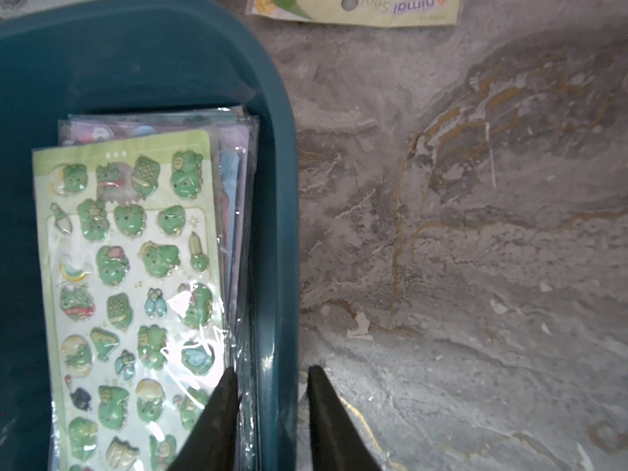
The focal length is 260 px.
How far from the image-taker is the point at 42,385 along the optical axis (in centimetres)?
12.0

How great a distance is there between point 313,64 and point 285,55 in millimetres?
16

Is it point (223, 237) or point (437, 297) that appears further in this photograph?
point (437, 297)

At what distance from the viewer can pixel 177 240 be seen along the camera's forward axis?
0.107 meters

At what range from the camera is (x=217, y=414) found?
69 mm

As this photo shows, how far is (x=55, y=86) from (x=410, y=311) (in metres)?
0.192

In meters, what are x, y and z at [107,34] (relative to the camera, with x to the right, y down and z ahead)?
(-0.075, -0.069, 0.085)

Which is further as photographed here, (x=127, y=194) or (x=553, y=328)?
(x=553, y=328)

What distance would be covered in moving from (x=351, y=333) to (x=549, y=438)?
0.304ft

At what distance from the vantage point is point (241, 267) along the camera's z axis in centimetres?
10.7

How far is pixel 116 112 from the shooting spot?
0.121 meters

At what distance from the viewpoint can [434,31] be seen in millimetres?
130

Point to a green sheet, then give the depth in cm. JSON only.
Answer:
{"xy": [130, 265], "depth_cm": 10.9}

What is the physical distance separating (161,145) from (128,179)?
2.2cm

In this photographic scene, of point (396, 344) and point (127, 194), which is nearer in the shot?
point (127, 194)

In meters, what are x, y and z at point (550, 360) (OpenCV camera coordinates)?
(0.102, 0.051, 0.133)

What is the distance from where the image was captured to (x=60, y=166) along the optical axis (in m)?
0.108

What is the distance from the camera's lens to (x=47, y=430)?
0.122 meters
